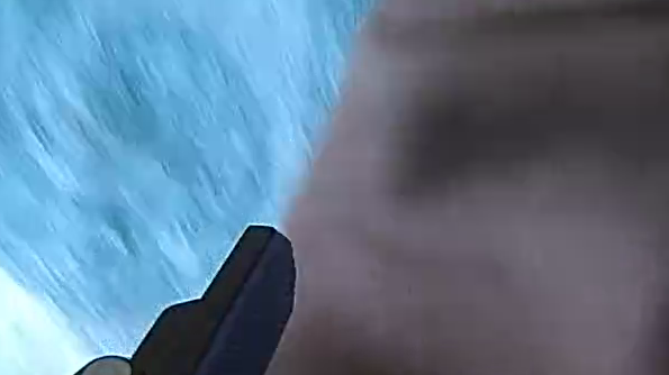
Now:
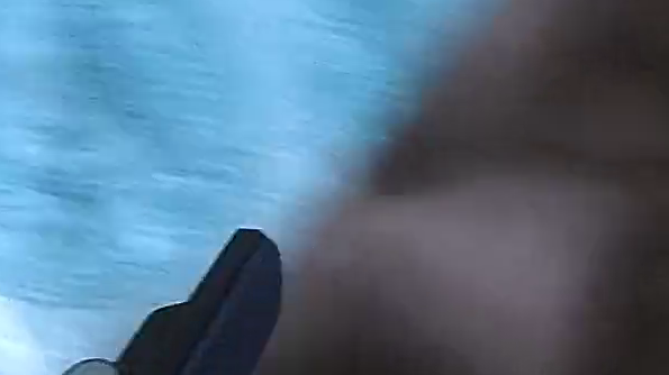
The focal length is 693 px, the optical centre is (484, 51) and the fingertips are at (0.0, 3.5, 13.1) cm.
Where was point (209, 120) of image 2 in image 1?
[230, 143]
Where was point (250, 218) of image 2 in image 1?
[265, 220]
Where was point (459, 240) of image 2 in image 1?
[470, 226]
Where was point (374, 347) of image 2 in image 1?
[395, 335]
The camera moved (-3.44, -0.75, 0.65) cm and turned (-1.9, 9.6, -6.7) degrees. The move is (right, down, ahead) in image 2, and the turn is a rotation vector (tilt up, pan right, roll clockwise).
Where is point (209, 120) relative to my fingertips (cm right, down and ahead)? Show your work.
In image 1: (230, 143)
Lens distortion: significant, but it mostly cancels in the depth
Without the rotation = (230, 143) rotated by (1.9, -9.6, 6.7) degrees = (81, 87)
Shift in x = 81 − 209 = -128 px
Pixels from centre = 81 − 484 = -403 px
Depth = (focal length × move right − pixels from centre × move ahead) ÷ shift = (693 × (-3.44) − (-403) × 0.65) ÷ (-128) = (-2383.92 − (-261.95)) ÷ (-128) = -2121.97 ÷ (-128) = 16.6 cm
Right of the camera ≈ -7.0 cm
Down from the camera ≈ 1.8 cm
Offset = (right, down, depth) − fingertips = (-7.0, 1.8, 16.6) − (0.0, 3.5, 13.1) = (-7.0, -1.7, 3.5) cm
If I closed now, would that point be between the fingertips? no
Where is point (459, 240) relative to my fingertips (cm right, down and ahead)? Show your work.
In image 1: (470, 226)
Lens distortion: small
Without the rotation = (470, 226) rotated by (1.9, -9.6, 6.7) degrees = (334, 195)
Shift in x = 334 − 459 = -125 px
Pixels from centre = 334 − 484 = -150 px
Depth = (focal length × move right − pixels from centre × move ahead) ÷ shift = (693 × (-3.44) − (-150) × 0.65) ÷ (-125) = (-2383.92 − (-97.5)) ÷ (-125) = -2286.42 ÷ (-125) = 18.3 cm
Right of the camera = (x − centre x) × depth ÷ focal length = (459 − 484) × 18.3 ÷ 693 = -0.7 cm
Down from the camera = (y − centre y) × depth ÷ focal length = (240 − 51) × 18.3 ÷ 693 = 5.0 cm
Offset = (right, down, depth) − fingertips = (-0.7, 5.0, 18.3) − (0.0, 3.5, 13.1) = (-0.7, 1.5, 5.2) cm
If I closed now, would that point be between the fingertips? no
